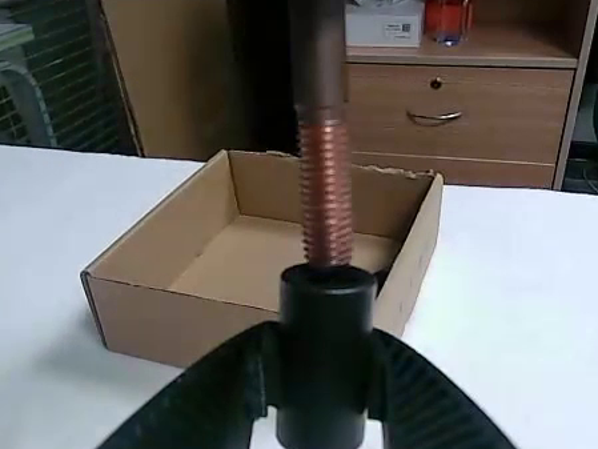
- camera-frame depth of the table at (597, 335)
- 31 cm
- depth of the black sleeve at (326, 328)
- 12 cm
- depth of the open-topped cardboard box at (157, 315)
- 30 cm
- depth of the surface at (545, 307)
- 33 cm
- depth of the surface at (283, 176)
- 41 cm
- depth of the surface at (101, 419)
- 29 cm
